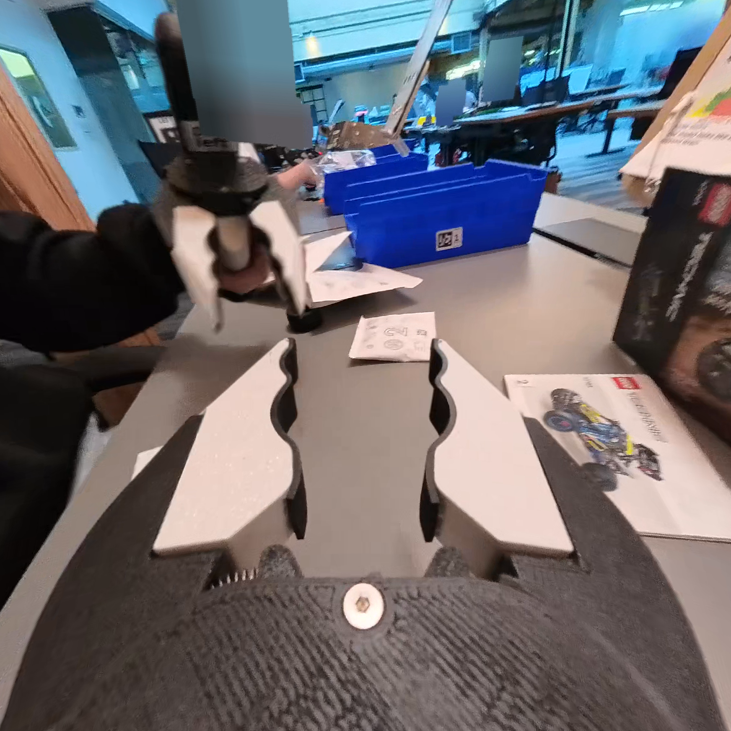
what is distance of pixel (x=603, y=42) to the camera
I need it in centimeters.
479.4 cm
Measure how far pixel (x=51, y=430) and pixel (x=103, y=247) are from each other. I need it in centimeters.
17.8 cm
Where along the depth axis is pixel (x=51, y=430), counting from the camera? I need it in centimeters.
30.8 cm
What's the straight distance from pixel (x=72, y=502) over to pixel (x=704, y=1)? I need it in centimeters.
729.5 cm
Compute the depth of pixel (x=704, y=1) in camera coordinates. I need it in centimeters.
413.8 cm
the depth at pixel (x=103, y=247)? I need it in centimeters.
33.0 cm
Range to pixel (x=602, y=35)? I need it in centimeters.
477.2 cm
